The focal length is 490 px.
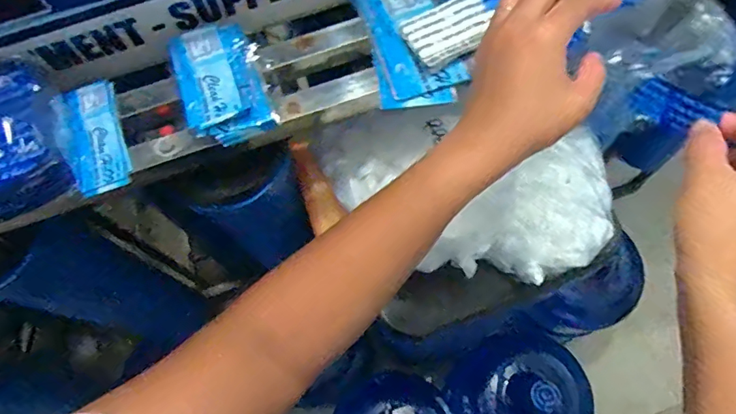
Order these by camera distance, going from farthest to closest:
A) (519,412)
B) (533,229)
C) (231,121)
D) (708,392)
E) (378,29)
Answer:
1. (519,412)
2. (533,229)
3. (378,29)
4. (231,121)
5. (708,392)

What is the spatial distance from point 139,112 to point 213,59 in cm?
7.8

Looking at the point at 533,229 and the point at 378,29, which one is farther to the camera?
the point at 533,229

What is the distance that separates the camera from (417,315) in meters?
1.008

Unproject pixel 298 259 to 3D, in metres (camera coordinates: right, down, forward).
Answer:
(-0.049, 0.037, 0.352)

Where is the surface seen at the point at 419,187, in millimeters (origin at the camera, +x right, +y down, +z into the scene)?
(35, -13, 336)

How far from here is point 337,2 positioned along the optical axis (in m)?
0.480

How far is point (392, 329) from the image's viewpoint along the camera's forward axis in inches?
39.41

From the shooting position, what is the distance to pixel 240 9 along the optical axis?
0.446 m

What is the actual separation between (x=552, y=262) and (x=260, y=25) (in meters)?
0.397

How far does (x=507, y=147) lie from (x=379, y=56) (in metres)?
0.162

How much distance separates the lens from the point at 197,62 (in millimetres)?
416

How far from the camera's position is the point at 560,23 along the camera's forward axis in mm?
311

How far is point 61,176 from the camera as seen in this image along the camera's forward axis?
38.2cm

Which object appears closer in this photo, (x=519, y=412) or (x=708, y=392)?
(x=708, y=392)

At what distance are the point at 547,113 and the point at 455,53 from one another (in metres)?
0.127

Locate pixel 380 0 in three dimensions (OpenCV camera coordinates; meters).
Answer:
(0.011, -0.184, 0.443)

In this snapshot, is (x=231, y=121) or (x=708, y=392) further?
(x=231, y=121)

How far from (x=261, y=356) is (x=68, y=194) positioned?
0.213m

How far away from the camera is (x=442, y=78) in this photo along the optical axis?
1.370 feet

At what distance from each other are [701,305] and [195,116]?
36.9 centimetres

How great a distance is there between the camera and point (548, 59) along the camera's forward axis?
1.019ft

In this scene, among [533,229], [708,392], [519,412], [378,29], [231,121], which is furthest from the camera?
[519,412]
